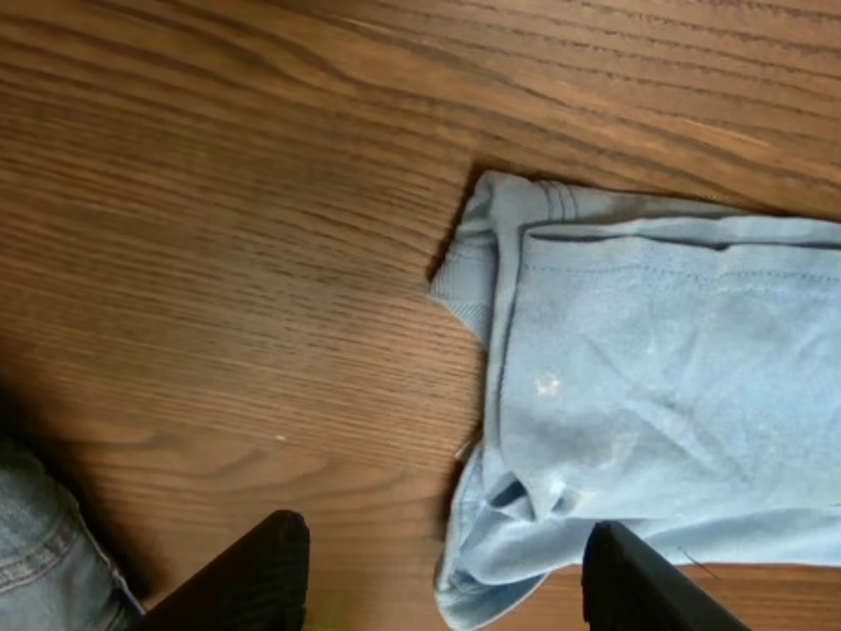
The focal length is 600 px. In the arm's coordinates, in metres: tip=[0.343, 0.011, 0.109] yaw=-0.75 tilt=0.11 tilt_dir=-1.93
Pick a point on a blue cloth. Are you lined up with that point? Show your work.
Blue cloth: pixel (761, 373)
Where the gripper would land: (433, 244)
Gap right in the picture ~ 0.122 m
Gap up in the picture ~ -0.050 m
Picture right, in the arm's axes = (cos(yaw), sin(yaw)) = (cos(-0.75), sin(-0.75)) = (0.732, -0.682)
Picture up, in the arm's axes = (-sin(yaw), cos(yaw)) = (0.682, 0.732)
Move = gap right * picture right + gap up * picture up = 0.122 * (0.732, -0.682) + (-0.050) * (0.682, 0.732) = (0.055, -0.120) m
Goal = tip + move = (0.343, 0.011) + (0.055, -0.120) = (0.398, -0.109) m
Distance to move = sqrt(0.055**2 + (-0.120)**2) = 0.132 m
Lined up (within 0.02 m)? 0.132 >= 0.02, so no
